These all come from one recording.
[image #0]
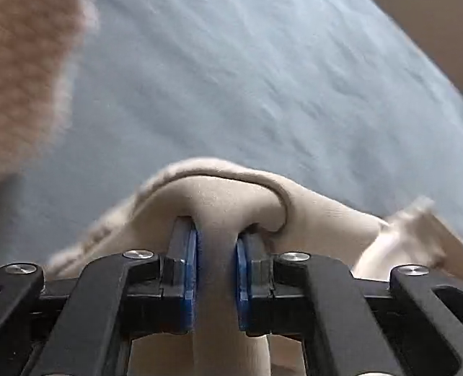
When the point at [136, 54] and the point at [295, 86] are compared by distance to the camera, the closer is the point at [136, 54].
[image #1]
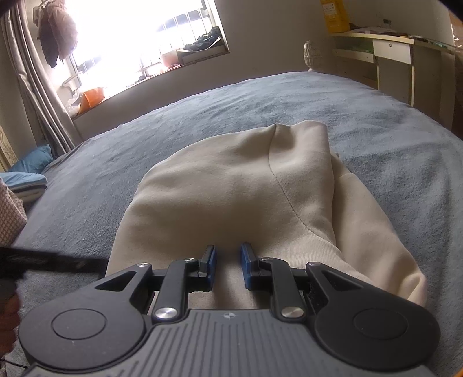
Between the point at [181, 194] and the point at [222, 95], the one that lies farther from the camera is the point at [222, 95].
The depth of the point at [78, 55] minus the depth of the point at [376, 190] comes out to 1.34m.
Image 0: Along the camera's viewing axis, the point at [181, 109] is 0.49m out.
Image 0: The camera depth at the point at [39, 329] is 0.09m.
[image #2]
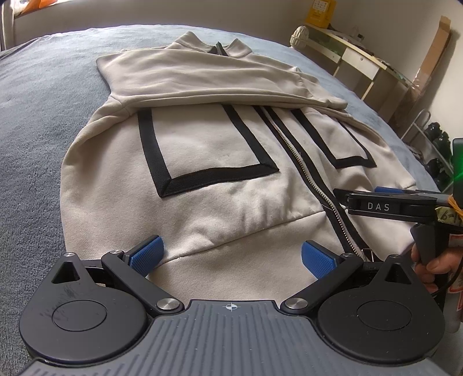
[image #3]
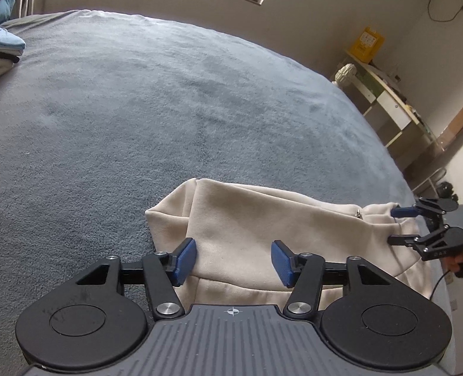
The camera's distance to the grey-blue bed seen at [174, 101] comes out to 0.31m.
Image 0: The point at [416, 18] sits 1.53m from the camera.
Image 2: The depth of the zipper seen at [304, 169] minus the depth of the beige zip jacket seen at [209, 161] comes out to 0.04m.
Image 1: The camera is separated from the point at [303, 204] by 0.14m.
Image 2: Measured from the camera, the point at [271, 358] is 0.04m away.
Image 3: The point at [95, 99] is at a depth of 0.25m.
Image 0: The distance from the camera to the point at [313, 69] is 0.64m.
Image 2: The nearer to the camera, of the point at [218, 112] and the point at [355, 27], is the point at [218, 112].
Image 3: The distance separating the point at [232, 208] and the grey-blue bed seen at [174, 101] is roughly 0.21m.
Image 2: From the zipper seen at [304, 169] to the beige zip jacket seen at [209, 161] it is 0.11m.
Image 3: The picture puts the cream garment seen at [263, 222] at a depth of 0.19m.
